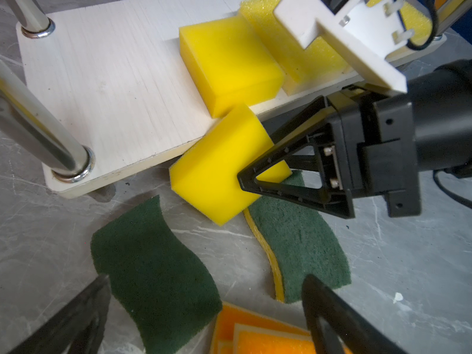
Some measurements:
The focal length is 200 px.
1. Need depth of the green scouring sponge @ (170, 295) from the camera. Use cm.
16.2 centimetres.
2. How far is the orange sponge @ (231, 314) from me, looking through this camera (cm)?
16.6 centimetres.
